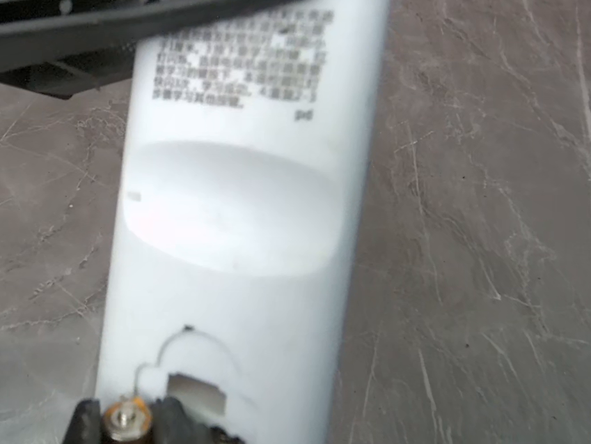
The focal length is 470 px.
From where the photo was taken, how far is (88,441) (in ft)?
0.250

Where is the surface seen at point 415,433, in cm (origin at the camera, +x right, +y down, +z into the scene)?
(5.9, 10.8, 31.8)

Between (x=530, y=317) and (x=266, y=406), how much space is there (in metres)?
0.310

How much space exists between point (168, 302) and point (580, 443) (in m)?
0.306

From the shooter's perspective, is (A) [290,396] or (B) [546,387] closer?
(A) [290,396]

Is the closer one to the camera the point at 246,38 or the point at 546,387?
the point at 246,38

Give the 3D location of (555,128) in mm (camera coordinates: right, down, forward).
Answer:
(197, -76, 461)

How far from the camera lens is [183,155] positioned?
9.1 cm

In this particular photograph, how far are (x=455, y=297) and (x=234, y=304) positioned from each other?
0.296 metres

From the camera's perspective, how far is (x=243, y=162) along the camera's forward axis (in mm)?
90

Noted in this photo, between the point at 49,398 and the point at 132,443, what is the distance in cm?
25.1

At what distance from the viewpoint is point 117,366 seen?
9.6 centimetres

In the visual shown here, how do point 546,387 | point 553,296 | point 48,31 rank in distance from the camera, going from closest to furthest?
point 48,31
point 546,387
point 553,296

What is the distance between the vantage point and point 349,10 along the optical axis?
8.7cm

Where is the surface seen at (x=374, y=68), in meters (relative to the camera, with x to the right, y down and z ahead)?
(0.013, -0.026, 0.091)

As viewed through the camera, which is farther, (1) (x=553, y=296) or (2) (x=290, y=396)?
(1) (x=553, y=296)

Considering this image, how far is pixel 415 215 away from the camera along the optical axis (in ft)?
1.301

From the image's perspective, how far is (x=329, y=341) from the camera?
0.095 metres

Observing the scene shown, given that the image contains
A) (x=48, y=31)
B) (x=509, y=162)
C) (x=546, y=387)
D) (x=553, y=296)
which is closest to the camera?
(x=48, y=31)

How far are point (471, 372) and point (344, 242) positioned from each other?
0.903 feet

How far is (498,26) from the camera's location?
1.736ft

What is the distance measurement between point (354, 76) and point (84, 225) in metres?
0.313

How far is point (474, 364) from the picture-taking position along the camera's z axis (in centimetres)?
34.5
